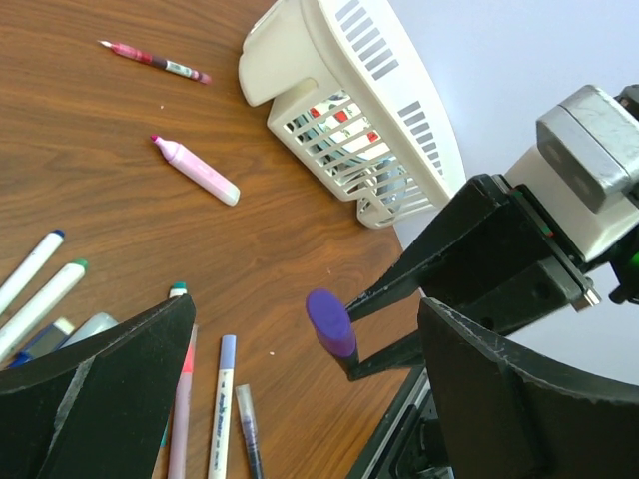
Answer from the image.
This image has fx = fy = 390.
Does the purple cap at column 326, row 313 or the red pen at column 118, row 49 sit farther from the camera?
the red pen

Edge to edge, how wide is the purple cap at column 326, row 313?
15 mm

